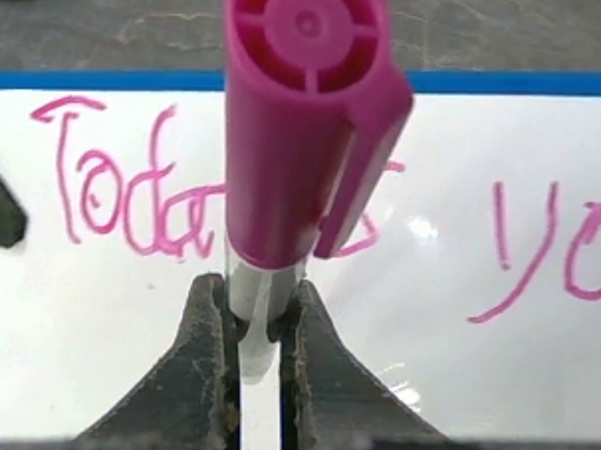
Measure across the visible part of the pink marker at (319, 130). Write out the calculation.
Real size ≈ 1.4 cm
Edge pixels: (227, 132), (402, 130)
Apparent size = √((402 − 227)² + (132 − 130)²) = 175 px
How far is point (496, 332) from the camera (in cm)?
21.9
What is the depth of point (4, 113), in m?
0.252
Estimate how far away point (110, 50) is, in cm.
46.9
